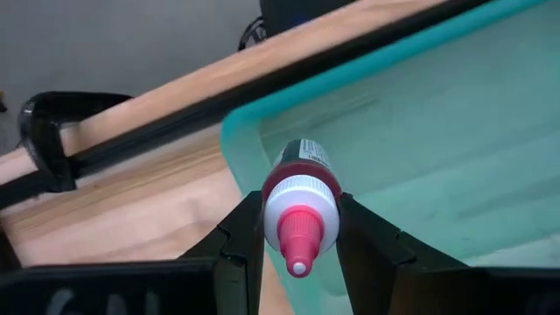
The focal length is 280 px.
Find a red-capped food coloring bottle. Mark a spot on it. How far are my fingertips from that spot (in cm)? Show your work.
Where the fingertips would meet: at (308, 209), depth ≈ 11.0 cm
Red-capped food coloring bottle: at (302, 191), depth ≈ 8.9 cm
Ahead = object depth − fingertip depth = 8.9 − 11.0 = -2.1 cm
Right of the fingertips ≈ -0.4 cm
Down from the fingertips ≈ -0.9 cm
Straight-line distance = √(ahead² + right² + down²) = √((-2.1)² + (-0.4)² + (-0.9)²) = 2.3 cm
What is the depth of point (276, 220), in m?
0.09
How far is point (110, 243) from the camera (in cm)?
26.4
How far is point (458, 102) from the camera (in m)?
0.21
